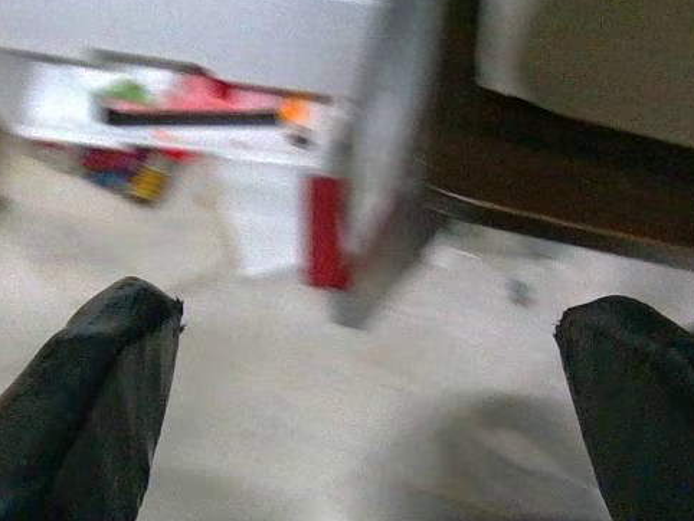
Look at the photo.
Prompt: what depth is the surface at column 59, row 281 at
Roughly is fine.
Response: roughly 69 cm

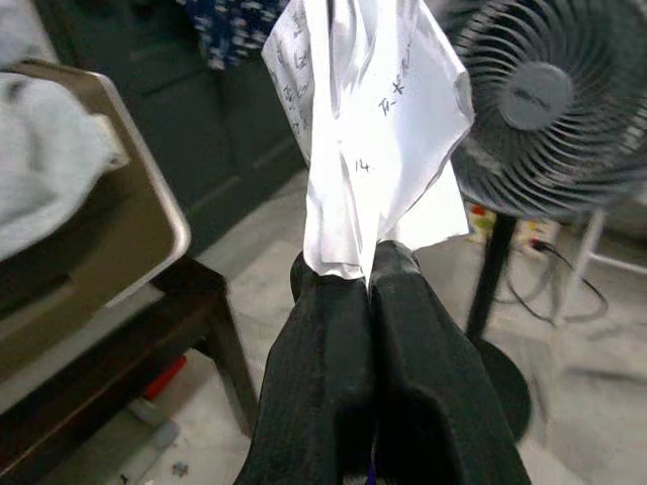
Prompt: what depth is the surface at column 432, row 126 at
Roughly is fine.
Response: roughly 11 cm

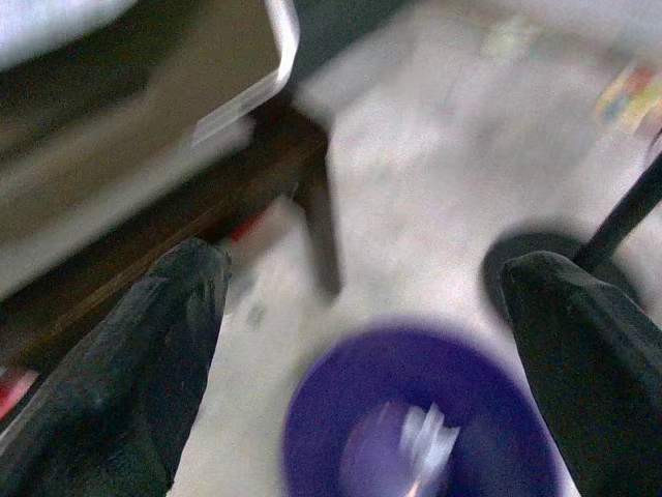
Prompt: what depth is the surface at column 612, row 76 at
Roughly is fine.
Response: roughly 107 cm

